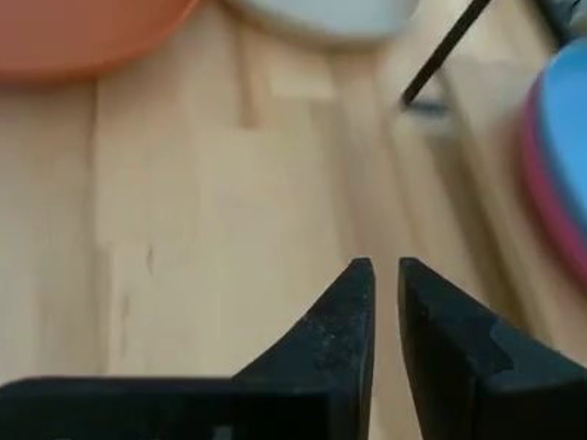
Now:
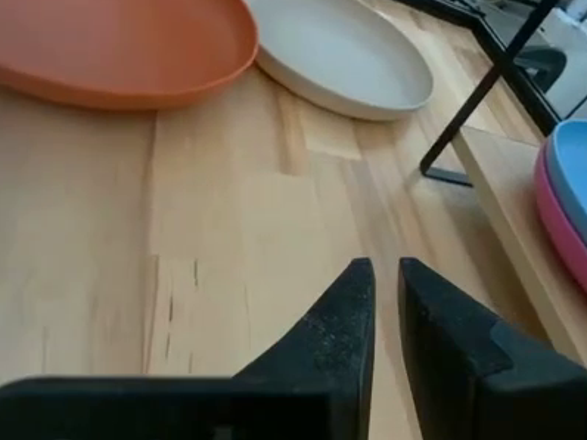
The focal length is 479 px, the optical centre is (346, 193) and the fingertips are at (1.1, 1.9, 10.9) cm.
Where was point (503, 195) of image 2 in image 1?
[487, 138]
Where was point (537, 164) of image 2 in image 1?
[526, 100]
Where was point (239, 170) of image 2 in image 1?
[195, 132]
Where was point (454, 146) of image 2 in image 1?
[438, 83]
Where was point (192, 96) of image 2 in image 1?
[134, 55]
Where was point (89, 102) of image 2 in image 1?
[11, 80]
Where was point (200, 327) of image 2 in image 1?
[158, 320]
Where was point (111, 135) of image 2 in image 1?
[45, 109]
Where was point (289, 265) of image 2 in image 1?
[252, 239]
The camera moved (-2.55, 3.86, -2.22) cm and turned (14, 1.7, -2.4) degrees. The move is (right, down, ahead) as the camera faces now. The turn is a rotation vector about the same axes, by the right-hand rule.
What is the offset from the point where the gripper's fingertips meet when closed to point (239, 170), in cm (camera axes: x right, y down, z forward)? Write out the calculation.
In image 1: (195, 132)
Lens distortion: small
Without the rotation = (195, 132) rotated by (-14, -1.7, 2.4) degrees = (180, 243)
Disparity in y = 243 - 170 = 73 px
Pixels from centre = 243 - 193 = 50 px
Depth = (focal length * move down - pixels from centre * move ahead) / disparity = (479 * 3.86 - 50 * (-2.22)) / 73 = (1848.94 - (-111)) / 73 = 1959.94 / 73 = 26.8 cm
Right of the camera = (x - centre x) * depth / focal length = (239 - 346) * 26.8 / 479 = -6.0 cm
Down from the camera = (y - centre y) * depth / focal length = (170 - 193) * 26.8 / 479 = -1.3 cm
From the fingertips = (right, down, depth) - fingertips = (-6.0, -1.3, 26.8) - (1.1, 1.9, 10.9) = (-7.1, -3.2, 15.9) cm
Between the fingers? no
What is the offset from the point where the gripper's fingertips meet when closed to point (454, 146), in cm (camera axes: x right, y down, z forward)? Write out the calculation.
In image 1: (438, 83)
Lens distortion: small
Without the rotation = (438, 83) rotated by (-14, -1.7, 2.4) degrees = (423, 206)
Disparity in y = 206 - 146 = 60 px
Pixels from centre = 206 - 193 = 13 px
Depth = (focal length * move down - pixels from centre * move ahead) / disparity = (479 * 3.86 - 13 * (-2.22)) / 60 = (1848.94 - (-28.86)) / 60 = 1877.8 / 60 = 31.3 cm
Right of the camera = (x - centre x) * depth / focal length = (454 - 346) * 31.3 / 479 = 7.1 cm
Down from the camera = (y - centre y) * depth / focal length = (146 - 193) * 31.3 / 479 = -3.1 cm
From the fingertips = (right, down, depth) - fingertips = (7.1, -3.1, 31.3) - (1.1, 1.9, 10.9) = (6.0, -5.0, 20.4) cm
Between the fingers? no
